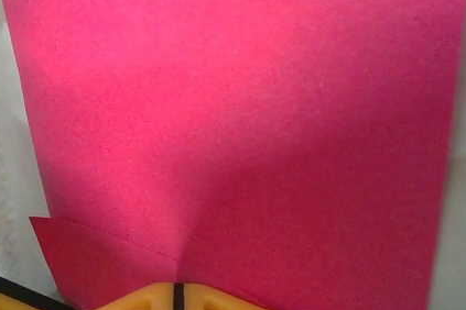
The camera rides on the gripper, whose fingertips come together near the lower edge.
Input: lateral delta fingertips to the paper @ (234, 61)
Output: Right 0.3 inches.
